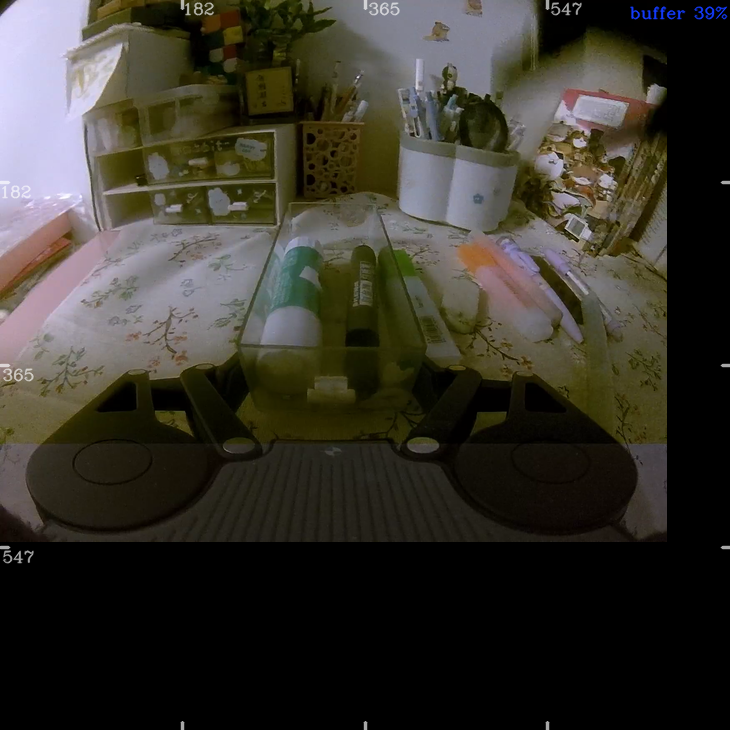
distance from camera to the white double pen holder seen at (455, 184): 0.289 m
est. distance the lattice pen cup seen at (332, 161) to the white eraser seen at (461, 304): 0.246 m
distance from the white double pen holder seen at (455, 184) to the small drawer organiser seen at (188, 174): 0.267 m
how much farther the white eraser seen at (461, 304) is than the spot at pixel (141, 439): 0.136 m
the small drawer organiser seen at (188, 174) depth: 0.273 m
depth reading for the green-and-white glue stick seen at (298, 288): 0.161 m
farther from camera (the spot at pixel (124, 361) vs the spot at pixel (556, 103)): the spot at pixel (556, 103)
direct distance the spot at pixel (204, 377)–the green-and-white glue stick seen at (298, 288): 0.083 m
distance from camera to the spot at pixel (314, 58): 0.335 m
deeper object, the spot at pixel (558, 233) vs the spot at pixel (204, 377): the spot at pixel (558, 233)
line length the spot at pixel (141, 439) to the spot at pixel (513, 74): 0.523 m
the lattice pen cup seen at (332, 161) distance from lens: 0.357 m
